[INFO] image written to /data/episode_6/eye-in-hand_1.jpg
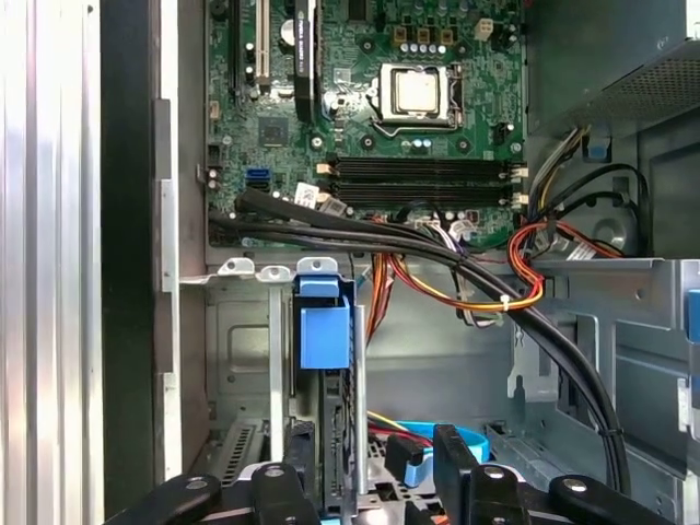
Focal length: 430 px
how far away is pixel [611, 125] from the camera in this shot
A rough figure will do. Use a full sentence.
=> Pixel [611, 125] sits 326 mm from the camera.
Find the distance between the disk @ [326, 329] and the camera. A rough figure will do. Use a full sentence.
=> Measured from the camera, the disk @ [326, 329] is 186 mm away.
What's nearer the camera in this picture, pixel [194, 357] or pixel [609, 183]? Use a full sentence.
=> Of pixel [194, 357] and pixel [609, 183], the shallower in depth is pixel [194, 357].
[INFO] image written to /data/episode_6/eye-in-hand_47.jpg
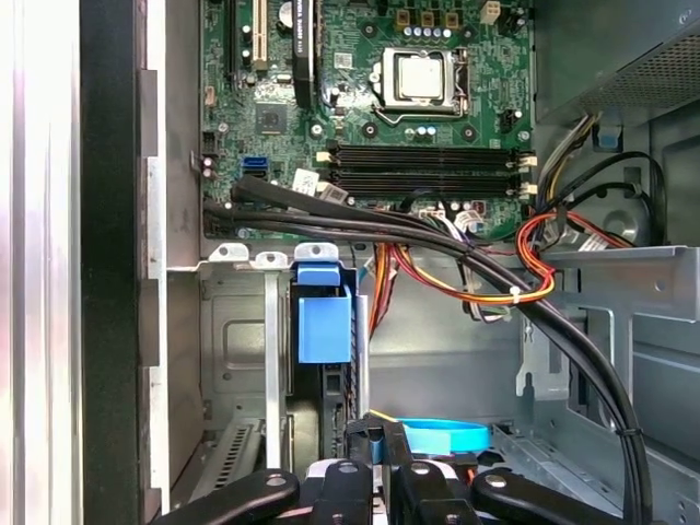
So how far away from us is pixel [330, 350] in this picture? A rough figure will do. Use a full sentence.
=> Looking through the camera, pixel [330, 350] is about 172 mm away.
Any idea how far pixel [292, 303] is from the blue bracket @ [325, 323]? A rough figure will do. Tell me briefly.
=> Straight-line distance, pixel [292, 303] to the blue bracket @ [325, 323]: 16 mm.
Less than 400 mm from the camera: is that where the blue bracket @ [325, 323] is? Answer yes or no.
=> yes
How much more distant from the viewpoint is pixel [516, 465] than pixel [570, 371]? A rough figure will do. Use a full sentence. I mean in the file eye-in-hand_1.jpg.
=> With pixel [570, 371] set to zero depth, pixel [516, 465] sits at 51 mm.
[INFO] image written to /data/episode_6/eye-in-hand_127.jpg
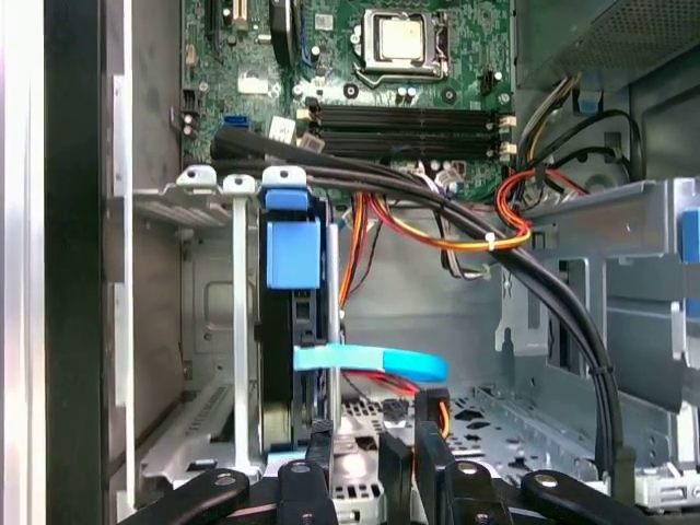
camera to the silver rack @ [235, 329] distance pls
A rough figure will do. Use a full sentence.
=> The distance from the camera to the silver rack @ [235, 329] is 173 mm.
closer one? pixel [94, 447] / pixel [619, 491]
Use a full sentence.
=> Comparing pixel [94, 447] with pixel [619, 491], the nearer to the camera is pixel [94, 447].
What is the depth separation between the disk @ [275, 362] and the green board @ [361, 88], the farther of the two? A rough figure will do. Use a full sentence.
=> Behind the disk @ [275, 362], at a greater camera distance, sits the green board @ [361, 88], by 142 mm.
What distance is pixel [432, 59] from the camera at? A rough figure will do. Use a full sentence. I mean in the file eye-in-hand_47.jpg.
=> In camera coordinates, pixel [432, 59] has a depth of 317 mm.
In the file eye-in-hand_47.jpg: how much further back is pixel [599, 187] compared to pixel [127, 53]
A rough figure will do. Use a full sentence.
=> The depth offset of pixel [599, 187] relative to pixel [127, 53] is 190 mm.
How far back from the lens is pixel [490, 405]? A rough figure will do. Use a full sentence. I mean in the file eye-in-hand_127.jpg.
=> Pixel [490, 405] has a depth from the camera of 299 mm.
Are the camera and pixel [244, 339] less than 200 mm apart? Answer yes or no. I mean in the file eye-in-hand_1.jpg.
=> no
